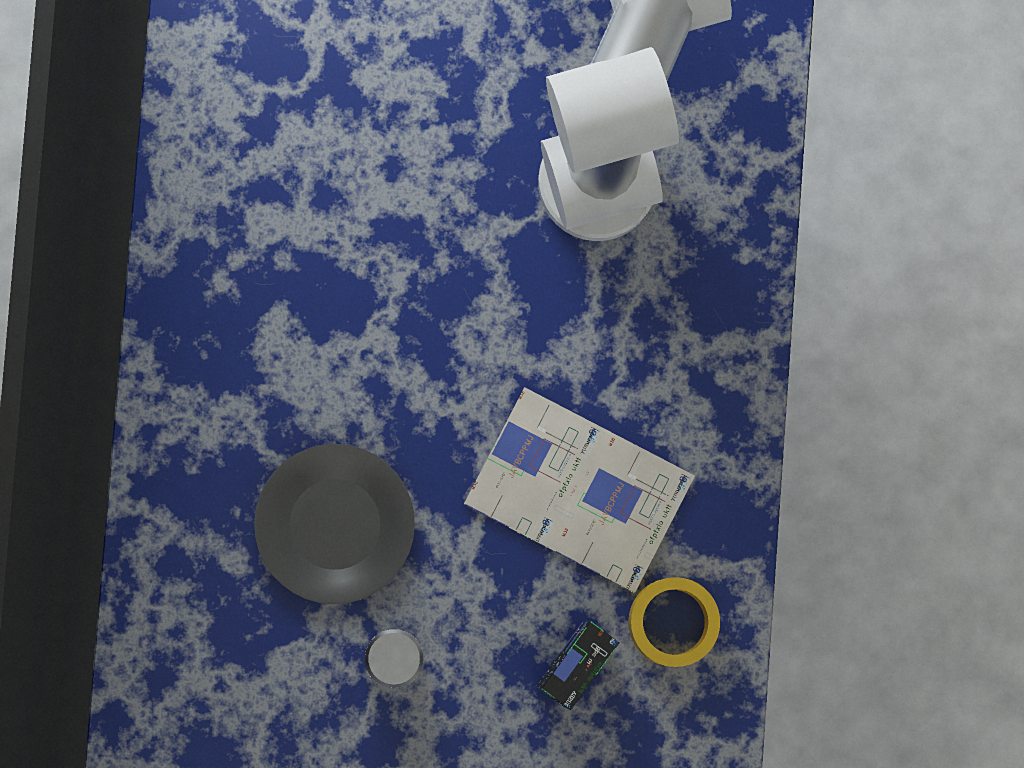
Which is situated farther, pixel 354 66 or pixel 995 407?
pixel 995 407

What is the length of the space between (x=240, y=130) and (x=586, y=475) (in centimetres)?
57.6

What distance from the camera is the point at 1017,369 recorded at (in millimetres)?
4408

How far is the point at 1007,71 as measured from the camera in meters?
4.44

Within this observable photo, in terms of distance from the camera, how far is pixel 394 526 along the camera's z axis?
371.0cm

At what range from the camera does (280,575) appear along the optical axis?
3.69m

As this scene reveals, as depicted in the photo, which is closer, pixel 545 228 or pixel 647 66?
pixel 647 66

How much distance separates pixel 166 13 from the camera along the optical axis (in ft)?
12.34

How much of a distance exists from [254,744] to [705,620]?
1.786 feet

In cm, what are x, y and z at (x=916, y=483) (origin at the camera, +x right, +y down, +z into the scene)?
(55.8, 13.7, 439.1)

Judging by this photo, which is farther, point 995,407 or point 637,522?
point 995,407

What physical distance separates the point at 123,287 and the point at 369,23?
639 millimetres

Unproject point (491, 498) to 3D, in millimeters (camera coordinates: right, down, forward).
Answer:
(-24, 134, 3717)

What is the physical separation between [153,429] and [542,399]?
45.7cm

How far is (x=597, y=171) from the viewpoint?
11.437ft

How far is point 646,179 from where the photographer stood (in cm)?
362.5

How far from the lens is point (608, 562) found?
3716 mm
